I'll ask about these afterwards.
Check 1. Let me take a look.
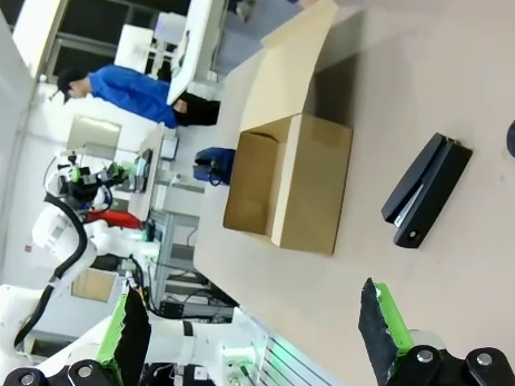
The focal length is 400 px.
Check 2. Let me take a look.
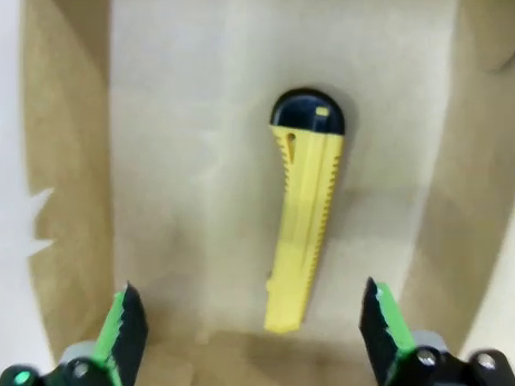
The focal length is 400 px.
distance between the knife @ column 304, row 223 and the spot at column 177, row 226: 7.2 centimetres
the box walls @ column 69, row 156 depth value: 16.8 centimetres
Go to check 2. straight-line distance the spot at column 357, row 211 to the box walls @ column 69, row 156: 15.0 centimetres
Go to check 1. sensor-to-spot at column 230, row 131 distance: 107.8 centimetres
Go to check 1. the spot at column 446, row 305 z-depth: 35.5 centimetres
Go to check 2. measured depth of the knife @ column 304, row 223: 20.9 centimetres
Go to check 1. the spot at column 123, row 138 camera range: 613.6 centimetres
